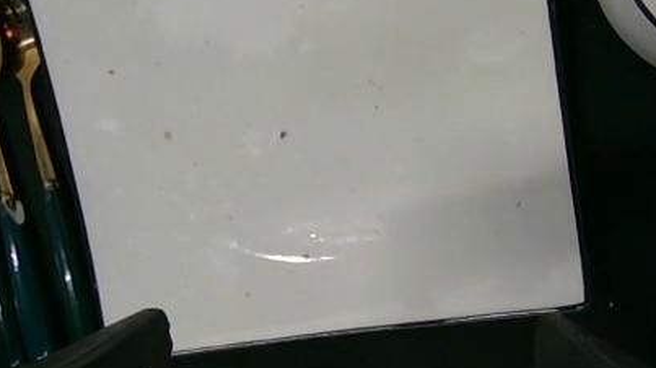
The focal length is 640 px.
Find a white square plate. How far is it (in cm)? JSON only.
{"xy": [300, 54], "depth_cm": 26.3}
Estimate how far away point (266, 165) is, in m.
0.273
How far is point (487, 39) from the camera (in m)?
0.246
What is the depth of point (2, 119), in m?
0.299
